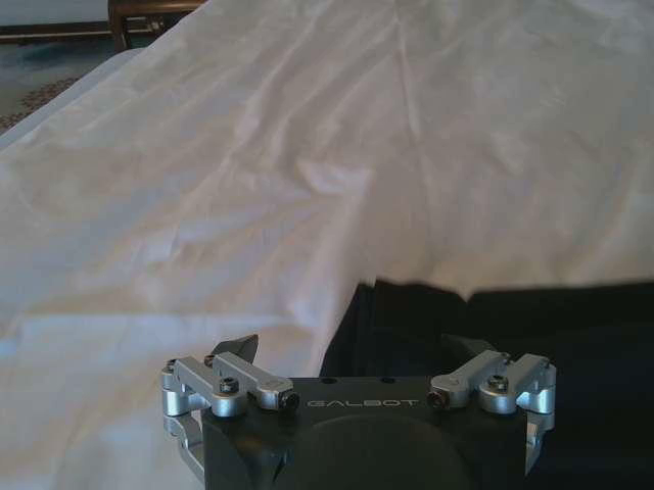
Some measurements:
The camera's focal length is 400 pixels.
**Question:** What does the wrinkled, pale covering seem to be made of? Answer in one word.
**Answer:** Fabric

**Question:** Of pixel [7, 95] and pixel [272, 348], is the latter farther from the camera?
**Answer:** No

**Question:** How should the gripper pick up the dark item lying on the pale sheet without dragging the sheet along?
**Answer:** Pinch only the dark item near its edge and lift it gently straight up.

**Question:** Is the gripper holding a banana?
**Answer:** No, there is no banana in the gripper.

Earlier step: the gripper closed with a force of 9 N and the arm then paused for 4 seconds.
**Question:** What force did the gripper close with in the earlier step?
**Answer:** 9 N

